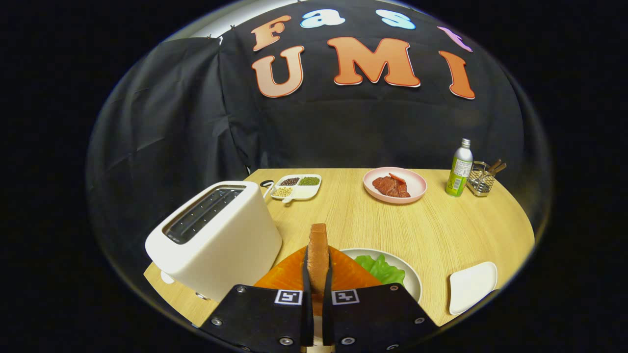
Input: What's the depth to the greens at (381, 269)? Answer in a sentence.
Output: The greens at (381, 269) is at a depth of 207 mm.
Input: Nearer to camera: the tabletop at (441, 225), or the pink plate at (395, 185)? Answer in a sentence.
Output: Looking at the tabletop at (441, 225) and the pink plate at (395, 185), the camera sits closer to the tabletop.
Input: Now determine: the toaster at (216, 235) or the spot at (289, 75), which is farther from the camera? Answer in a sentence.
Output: Looking at the toaster at (216, 235) and the spot at (289, 75), the one further back is the spot at (289, 75).
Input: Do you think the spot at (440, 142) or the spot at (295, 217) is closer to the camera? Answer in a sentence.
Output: In the depth comparison of the spot at (440, 142) and the spot at (295, 217), the closer one is the spot at (295, 217).
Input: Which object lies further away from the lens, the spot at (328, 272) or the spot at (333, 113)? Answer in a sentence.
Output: Between the spot at (328, 272) and the spot at (333, 113), the object deeper in the scene is the spot at (333, 113).
